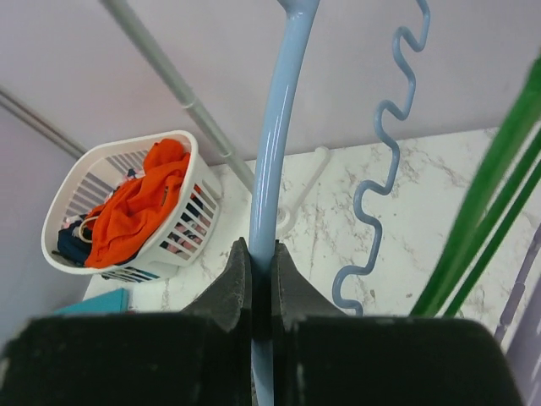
the spot at (x=180, y=166) distance from lens (cm) = 65
the spot at (x=231, y=300) distance from lens (cm) = 8
the spot at (x=223, y=266) distance from lens (cm) = 70
the spot at (x=522, y=353) distance from lens (cm) = 43
the spot at (x=128, y=354) distance from lens (cm) = 3
the spot at (x=95, y=120) distance from lens (cm) = 79
viewer distance to the spot at (x=258, y=211) (cm) = 12
measured distance the spot at (x=95, y=120) to the spot at (x=180, y=166) (cm) = 30
